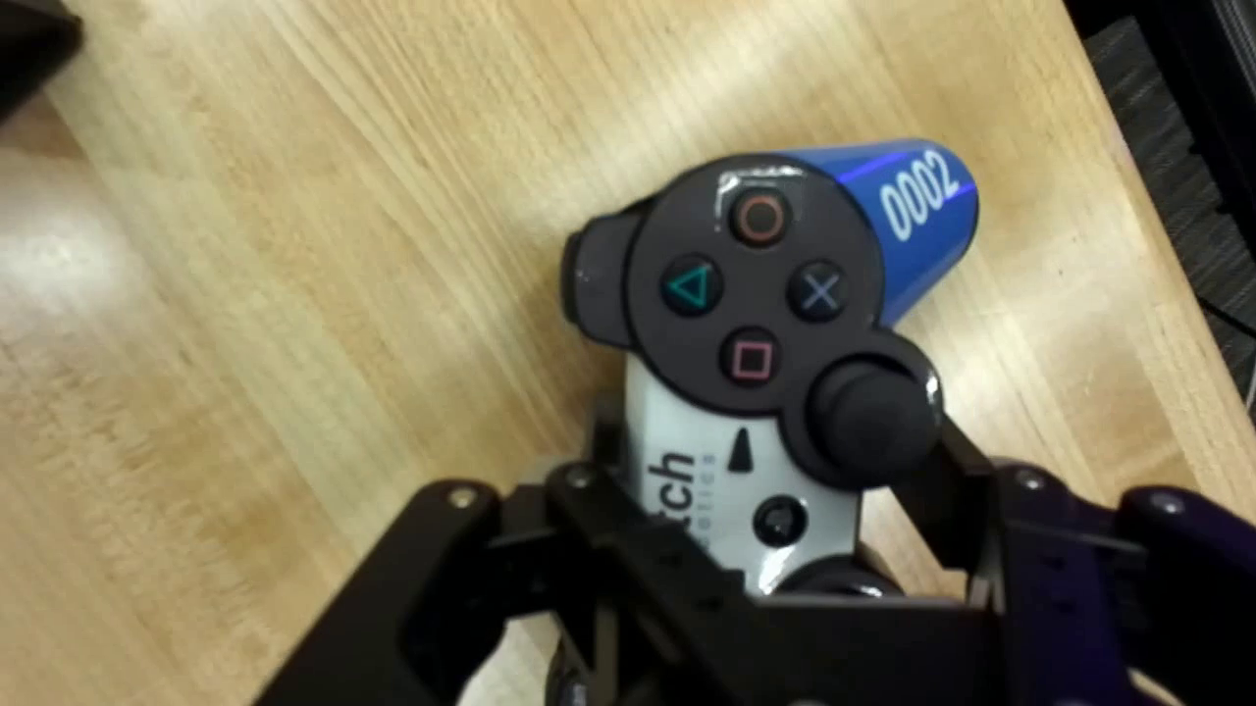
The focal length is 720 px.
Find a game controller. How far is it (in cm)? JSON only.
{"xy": [748, 277], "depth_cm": 13.0}
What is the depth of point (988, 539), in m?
0.107
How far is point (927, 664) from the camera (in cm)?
8.4
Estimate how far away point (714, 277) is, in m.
0.129
